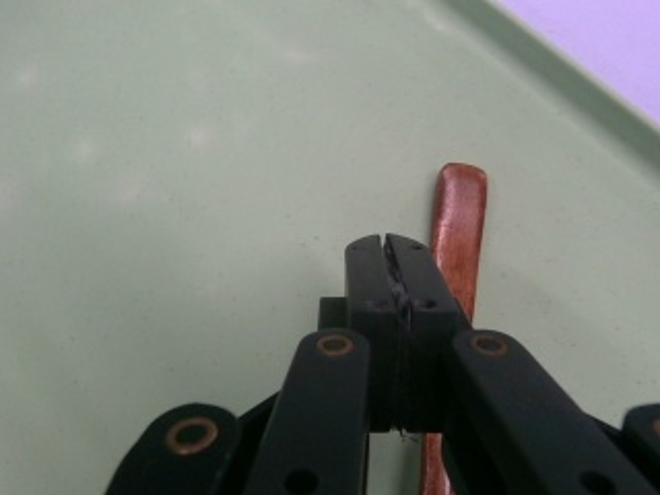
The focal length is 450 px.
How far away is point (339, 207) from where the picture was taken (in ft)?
0.49

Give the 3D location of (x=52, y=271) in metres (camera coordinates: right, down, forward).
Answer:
(-0.093, 0.008, 0.153)

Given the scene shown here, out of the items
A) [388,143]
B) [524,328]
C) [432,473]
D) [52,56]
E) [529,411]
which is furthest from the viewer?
[52,56]

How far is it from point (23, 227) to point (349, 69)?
129mm

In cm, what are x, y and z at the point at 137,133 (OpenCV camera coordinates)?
(-7.1, -4.2, 16.7)

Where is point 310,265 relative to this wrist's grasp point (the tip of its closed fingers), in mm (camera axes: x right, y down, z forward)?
(-19, -1, 33)

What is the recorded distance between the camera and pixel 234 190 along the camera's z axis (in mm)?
156

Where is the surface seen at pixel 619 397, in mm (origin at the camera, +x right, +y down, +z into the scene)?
(83, 43, 125)

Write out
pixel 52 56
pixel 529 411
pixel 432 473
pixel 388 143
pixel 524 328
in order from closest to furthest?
pixel 529 411 → pixel 432 473 → pixel 524 328 → pixel 388 143 → pixel 52 56

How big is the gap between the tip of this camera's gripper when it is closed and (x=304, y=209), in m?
0.05

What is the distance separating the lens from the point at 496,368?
0.06 meters

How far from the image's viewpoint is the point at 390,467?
0.12 meters

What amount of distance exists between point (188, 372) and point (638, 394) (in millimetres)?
132

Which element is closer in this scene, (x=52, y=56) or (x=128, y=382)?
(x=128, y=382)

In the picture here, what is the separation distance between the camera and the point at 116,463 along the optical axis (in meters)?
0.13

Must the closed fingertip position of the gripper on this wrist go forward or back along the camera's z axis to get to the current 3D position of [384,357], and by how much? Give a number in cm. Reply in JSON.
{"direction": "back", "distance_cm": 3.9}

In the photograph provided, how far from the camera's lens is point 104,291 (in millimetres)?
149

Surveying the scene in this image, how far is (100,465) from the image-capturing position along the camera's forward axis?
0.13 m

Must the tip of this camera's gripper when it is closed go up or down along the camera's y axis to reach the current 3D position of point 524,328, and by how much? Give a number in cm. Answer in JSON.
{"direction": "down", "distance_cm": 1.8}

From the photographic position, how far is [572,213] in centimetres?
14.2

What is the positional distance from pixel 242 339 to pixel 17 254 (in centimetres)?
8.5

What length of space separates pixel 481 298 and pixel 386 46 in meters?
0.10

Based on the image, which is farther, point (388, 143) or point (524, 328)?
point (388, 143)

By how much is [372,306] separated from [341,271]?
0.07 m

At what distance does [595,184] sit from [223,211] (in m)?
0.12

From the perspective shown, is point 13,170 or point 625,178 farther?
point 13,170

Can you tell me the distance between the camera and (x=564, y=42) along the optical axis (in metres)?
0.17
